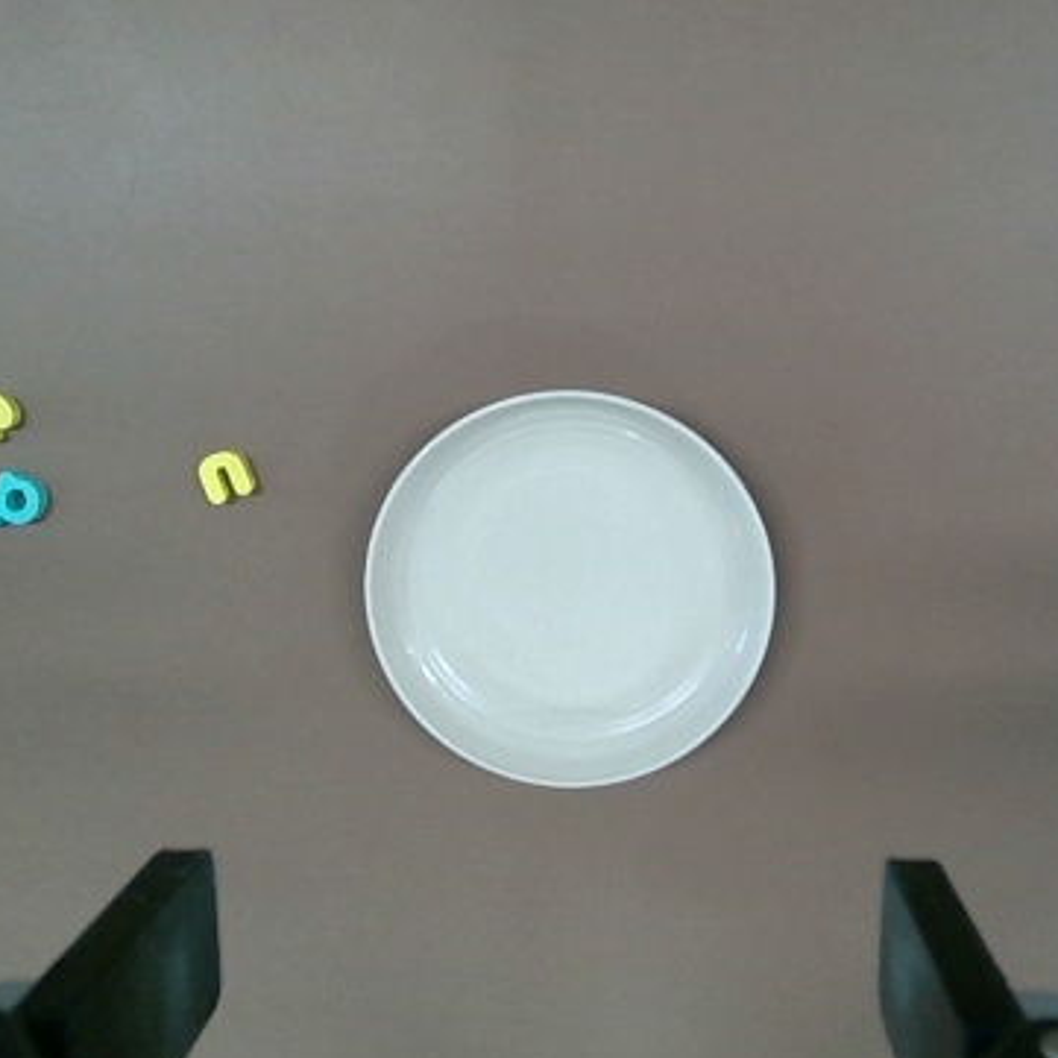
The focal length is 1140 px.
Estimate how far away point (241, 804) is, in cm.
59.8
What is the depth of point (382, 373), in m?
0.558
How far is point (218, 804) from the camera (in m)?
0.599
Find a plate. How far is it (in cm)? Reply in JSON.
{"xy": [572, 575], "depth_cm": 56.6}
